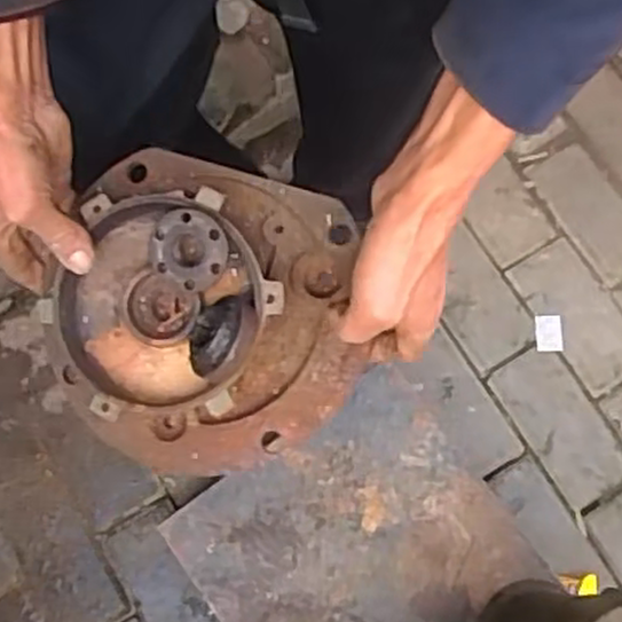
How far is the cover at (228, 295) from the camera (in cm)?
57.7
